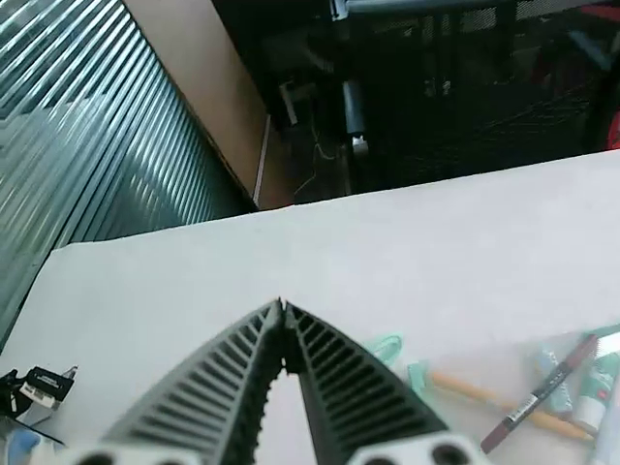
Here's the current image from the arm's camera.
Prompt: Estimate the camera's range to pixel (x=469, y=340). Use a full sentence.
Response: The range from the camera to pixel (x=469, y=340) is 41.6 cm.

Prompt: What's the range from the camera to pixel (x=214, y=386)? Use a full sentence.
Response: The distance from the camera to pixel (x=214, y=386) is 9.6 cm.

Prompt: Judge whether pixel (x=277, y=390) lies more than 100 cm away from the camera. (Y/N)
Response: N.

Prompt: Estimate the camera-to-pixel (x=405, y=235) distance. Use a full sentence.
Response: Seen from the camera, pixel (x=405, y=235) lies at a depth of 51.9 cm.

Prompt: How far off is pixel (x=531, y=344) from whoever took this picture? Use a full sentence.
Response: In camera coordinates, pixel (x=531, y=344) has a depth of 39.6 cm.

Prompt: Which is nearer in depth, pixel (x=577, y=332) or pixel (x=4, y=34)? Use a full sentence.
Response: Between pixel (x=577, y=332) and pixel (x=4, y=34), the one more in the foreground is pixel (x=577, y=332).

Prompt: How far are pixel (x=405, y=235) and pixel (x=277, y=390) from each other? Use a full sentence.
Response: Pixel (x=405, y=235) and pixel (x=277, y=390) sit about 22.7 cm from each other.

